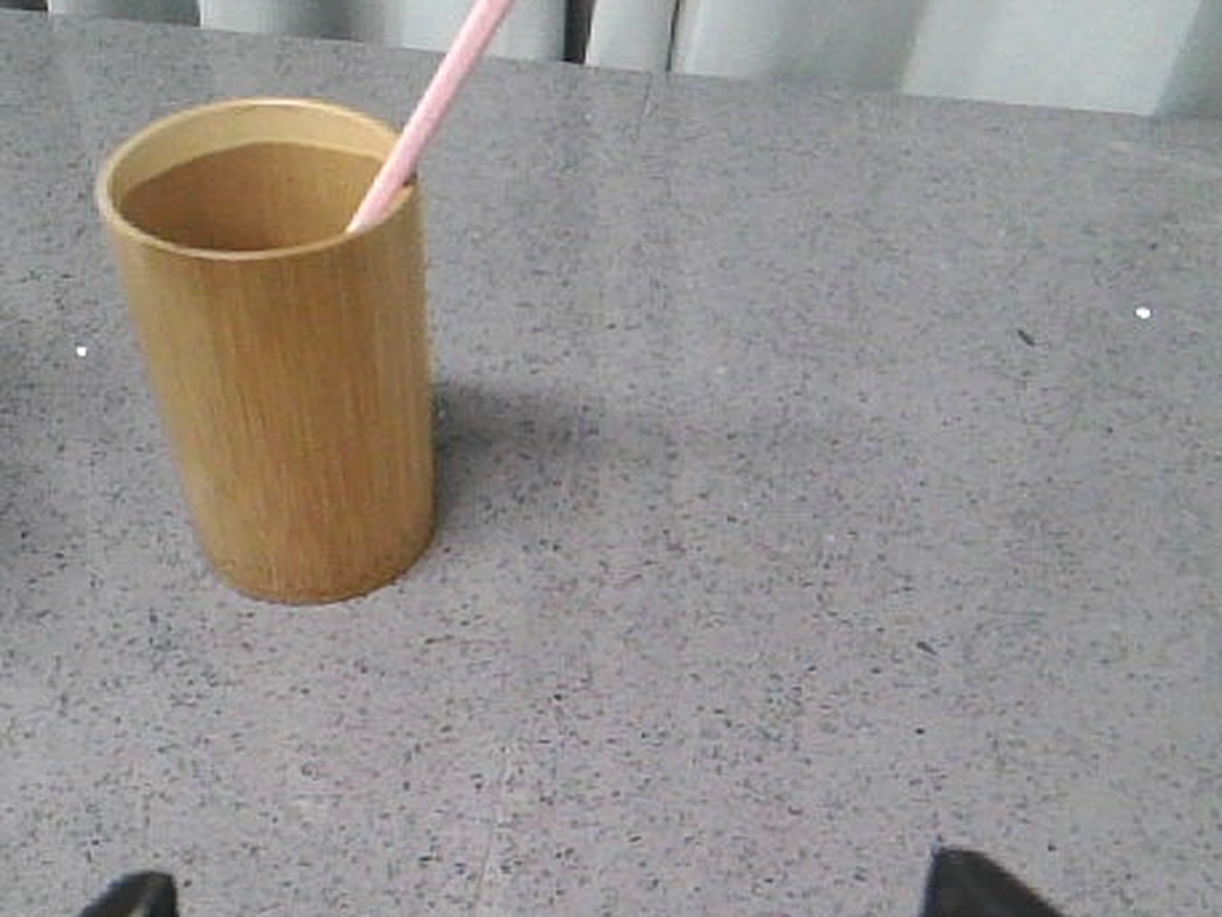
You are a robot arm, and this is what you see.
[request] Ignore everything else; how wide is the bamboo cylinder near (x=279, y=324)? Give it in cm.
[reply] approximately 7.8 cm
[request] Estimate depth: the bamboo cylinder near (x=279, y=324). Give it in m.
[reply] approximately 0.333 m
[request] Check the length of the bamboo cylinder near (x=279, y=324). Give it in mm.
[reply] approximately 146 mm
